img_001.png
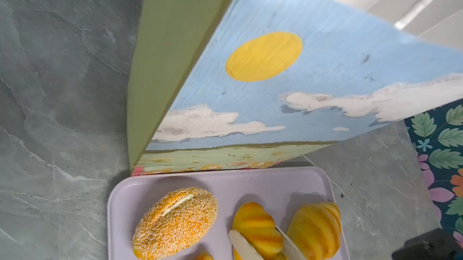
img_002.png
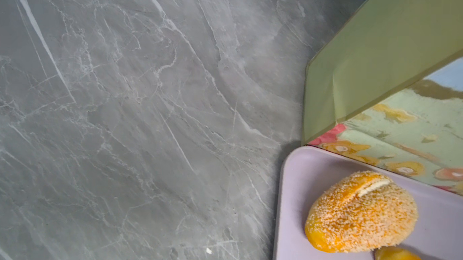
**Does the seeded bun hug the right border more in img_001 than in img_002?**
no

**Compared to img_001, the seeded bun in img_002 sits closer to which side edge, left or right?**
right

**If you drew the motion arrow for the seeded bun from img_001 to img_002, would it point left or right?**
right

